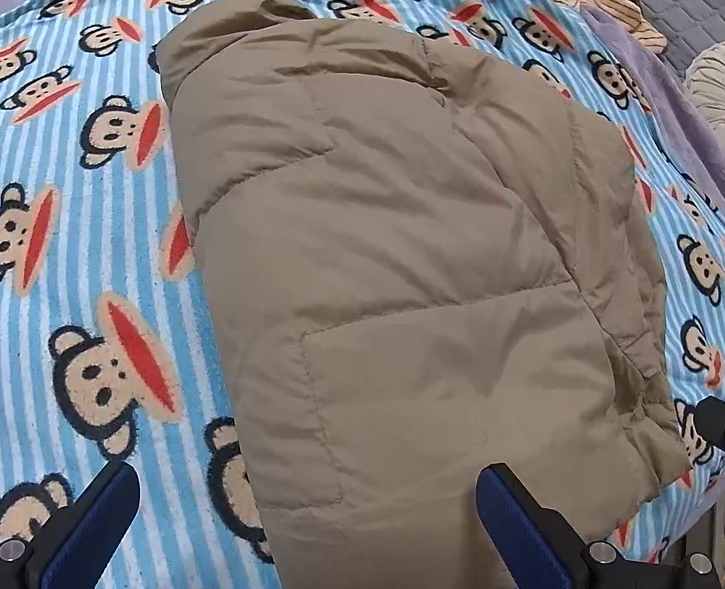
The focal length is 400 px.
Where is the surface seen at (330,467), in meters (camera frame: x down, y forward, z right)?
(0.058, 0.127, -0.010)

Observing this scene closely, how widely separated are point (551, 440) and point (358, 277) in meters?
0.10

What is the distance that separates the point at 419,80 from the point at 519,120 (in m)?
0.06

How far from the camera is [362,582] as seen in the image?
0.379ft

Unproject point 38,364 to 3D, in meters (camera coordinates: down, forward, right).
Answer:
(0.034, 0.172, -0.182)

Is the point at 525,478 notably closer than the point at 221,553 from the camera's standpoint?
Yes

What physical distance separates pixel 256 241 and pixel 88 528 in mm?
115

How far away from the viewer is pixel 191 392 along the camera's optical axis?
196mm

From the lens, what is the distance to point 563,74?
430 mm

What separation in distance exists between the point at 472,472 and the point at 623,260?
15.0 cm

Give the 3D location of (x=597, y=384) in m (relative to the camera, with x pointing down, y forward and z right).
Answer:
(0.037, 0.160, 0.109)

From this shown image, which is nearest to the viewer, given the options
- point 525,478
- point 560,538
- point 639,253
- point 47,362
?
point 560,538

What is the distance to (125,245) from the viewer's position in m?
0.22

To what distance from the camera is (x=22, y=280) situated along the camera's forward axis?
189 mm

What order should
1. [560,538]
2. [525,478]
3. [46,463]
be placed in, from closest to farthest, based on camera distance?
[560,538], [525,478], [46,463]

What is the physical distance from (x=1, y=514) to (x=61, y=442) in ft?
0.20

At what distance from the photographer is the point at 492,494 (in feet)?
0.33

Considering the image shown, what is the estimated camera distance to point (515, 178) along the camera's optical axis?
17.6 centimetres

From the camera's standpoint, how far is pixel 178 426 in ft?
0.61

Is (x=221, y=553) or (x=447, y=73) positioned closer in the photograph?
(x=221, y=553)

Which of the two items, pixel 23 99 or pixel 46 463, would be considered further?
pixel 23 99

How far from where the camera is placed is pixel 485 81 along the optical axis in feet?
0.64

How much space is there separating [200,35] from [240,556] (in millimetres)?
298
